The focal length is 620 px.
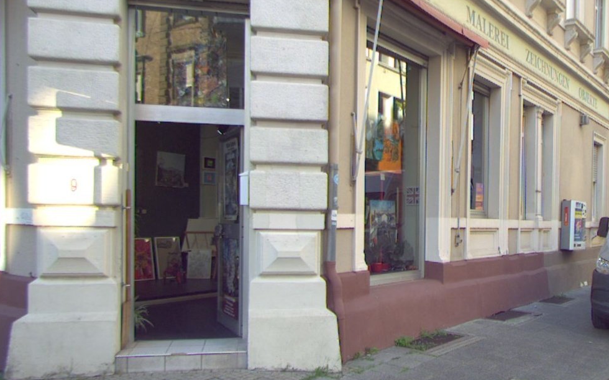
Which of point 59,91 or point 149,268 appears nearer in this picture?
point 59,91

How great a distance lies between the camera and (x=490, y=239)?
9768 mm

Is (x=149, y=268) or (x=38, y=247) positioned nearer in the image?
(x=38, y=247)

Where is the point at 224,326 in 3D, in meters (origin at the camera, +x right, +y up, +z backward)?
(-0.85, -1.42, -6.79)

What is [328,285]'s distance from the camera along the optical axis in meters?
6.21

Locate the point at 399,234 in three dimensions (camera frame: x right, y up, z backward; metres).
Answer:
(1.37, -0.60, -8.65)

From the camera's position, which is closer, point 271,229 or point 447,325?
point 271,229

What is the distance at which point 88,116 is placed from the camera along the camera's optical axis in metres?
5.90

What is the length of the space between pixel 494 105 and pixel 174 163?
5896 mm

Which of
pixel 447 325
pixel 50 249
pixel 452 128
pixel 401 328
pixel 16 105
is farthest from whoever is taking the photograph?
pixel 452 128

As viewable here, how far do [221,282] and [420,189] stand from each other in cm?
295

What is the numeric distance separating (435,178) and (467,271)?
1445mm

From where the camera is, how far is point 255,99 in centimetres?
602

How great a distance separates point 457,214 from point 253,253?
3.65 meters

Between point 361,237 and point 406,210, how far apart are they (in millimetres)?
2077

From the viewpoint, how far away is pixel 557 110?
482 inches

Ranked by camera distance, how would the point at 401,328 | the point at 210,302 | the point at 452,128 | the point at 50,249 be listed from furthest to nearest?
the point at 210,302, the point at 452,128, the point at 401,328, the point at 50,249

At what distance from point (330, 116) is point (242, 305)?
2.05m

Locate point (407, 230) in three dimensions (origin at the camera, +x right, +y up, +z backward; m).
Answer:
(1.48, -0.56, -8.70)

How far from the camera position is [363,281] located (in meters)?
6.65

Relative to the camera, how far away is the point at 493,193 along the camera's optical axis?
10.0m

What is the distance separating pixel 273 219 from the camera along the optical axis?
6.00m

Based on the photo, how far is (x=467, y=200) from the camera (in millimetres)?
10399
